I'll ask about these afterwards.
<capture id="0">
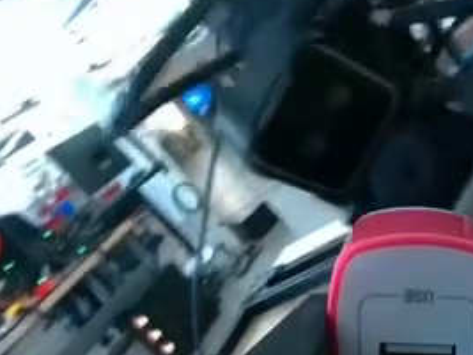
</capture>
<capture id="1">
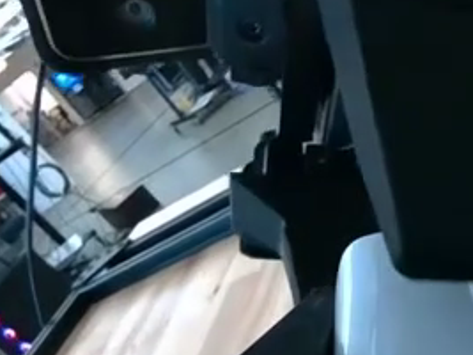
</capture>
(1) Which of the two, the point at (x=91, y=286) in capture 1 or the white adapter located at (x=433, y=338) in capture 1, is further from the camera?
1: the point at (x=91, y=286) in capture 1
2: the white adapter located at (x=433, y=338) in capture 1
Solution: 1
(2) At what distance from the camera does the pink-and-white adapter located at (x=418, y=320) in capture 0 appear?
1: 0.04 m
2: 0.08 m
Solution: 2
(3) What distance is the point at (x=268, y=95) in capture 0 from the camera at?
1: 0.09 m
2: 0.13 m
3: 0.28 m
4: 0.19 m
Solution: 4
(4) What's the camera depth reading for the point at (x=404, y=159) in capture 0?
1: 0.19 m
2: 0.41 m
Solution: 1
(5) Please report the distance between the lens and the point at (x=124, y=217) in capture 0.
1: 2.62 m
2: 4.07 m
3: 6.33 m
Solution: 2
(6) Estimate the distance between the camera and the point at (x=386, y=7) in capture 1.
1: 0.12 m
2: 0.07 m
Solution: 2
